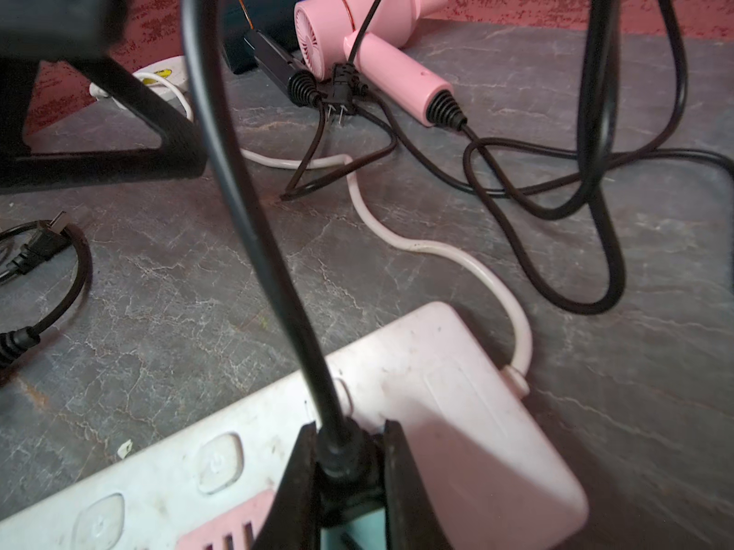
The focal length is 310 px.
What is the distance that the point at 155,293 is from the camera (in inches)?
7.76

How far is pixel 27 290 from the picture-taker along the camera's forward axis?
0.215 m

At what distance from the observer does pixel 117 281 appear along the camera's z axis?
207 millimetres

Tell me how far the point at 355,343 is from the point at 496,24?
413mm

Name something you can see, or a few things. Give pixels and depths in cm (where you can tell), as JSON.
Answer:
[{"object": "pink socket", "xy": [225, 536]}, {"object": "plug", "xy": [341, 450], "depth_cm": 7.5}]

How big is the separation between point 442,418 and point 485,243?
0.109m

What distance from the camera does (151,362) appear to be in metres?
0.168

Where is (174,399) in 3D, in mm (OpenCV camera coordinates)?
(-98, 59, 154)

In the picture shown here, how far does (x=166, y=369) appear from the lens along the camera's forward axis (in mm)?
164

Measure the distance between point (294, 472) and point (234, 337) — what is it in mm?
116

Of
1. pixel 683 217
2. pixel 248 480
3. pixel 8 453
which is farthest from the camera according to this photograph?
pixel 683 217

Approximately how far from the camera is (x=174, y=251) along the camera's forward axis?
0.711 feet

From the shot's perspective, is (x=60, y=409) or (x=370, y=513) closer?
(x=370, y=513)

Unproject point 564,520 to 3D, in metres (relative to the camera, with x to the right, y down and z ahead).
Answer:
(0.054, 0.063, 0.089)

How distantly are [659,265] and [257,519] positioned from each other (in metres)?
0.208

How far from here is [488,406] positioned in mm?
106

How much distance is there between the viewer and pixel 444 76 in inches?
12.02

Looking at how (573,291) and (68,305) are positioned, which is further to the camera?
(68,305)
